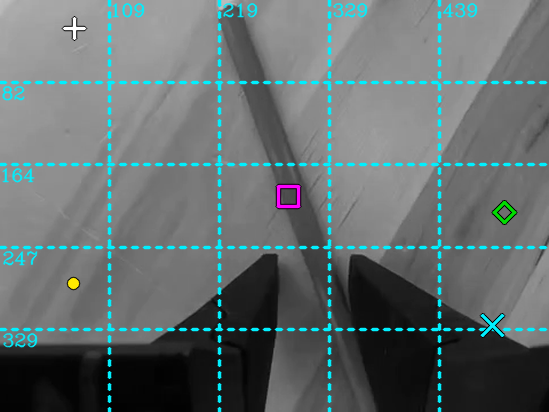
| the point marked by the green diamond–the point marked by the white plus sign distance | 144 mm |
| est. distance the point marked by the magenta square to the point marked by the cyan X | 76 mm |
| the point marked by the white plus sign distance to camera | 112 mm |
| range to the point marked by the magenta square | 107 mm |
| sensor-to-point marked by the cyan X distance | 113 mm |
